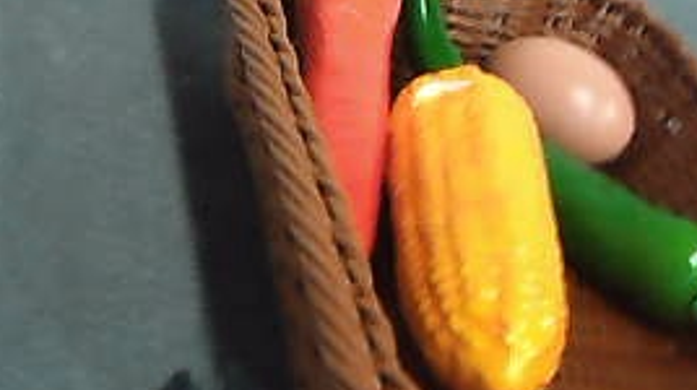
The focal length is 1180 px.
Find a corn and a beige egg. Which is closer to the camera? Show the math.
Corn: at (477, 235), depth ≈ 30.6 cm
Beige egg: at (565, 97), depth ≈ 42.8 cm
Comparison: 30.6 < 42.8
Answer: corn
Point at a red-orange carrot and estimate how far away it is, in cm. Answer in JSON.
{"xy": [347, 53], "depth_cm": 37.2}
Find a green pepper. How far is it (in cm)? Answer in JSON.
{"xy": [638, 240], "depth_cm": 36.9}
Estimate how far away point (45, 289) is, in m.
0.316
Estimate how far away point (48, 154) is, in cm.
36.5
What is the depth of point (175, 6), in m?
0.479
